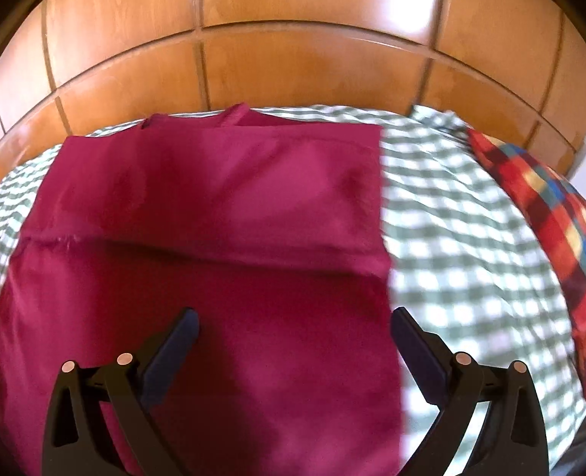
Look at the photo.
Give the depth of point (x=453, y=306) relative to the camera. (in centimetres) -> Roughly 13.9 centimetres from the viewpoint.
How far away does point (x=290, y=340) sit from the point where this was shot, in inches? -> Estimated at 4.4 inches.
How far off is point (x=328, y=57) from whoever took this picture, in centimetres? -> Estimated at 29.1 centimetres.
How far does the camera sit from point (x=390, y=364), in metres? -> 0.106 metres from the camera.
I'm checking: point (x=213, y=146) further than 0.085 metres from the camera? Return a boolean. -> true
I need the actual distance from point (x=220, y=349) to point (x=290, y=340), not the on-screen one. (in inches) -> I'd say 1.4 inches.
